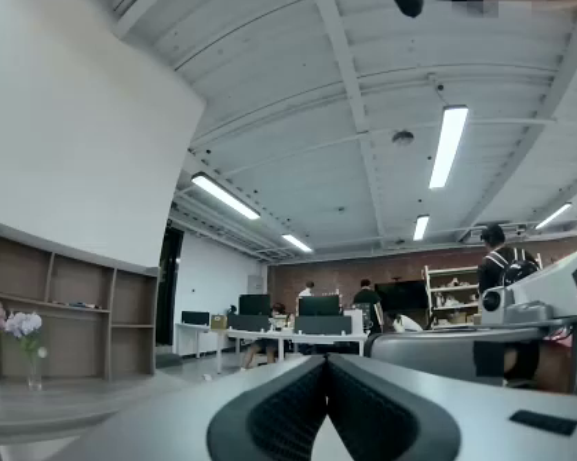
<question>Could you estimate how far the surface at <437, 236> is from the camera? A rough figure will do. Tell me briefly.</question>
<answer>About 4.2m.</answer>
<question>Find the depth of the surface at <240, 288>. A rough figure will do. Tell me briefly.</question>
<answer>Maybe 5.3m.</answer>
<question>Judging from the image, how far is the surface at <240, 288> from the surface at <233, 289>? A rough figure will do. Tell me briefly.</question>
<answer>Close to 0.2m.</answer>
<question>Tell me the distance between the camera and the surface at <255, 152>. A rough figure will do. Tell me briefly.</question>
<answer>The camera is 2.5m from the surface at <255, 152>.</answer>
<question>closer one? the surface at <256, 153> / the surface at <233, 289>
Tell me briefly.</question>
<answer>Closer: the surface at <256, 153></answer>
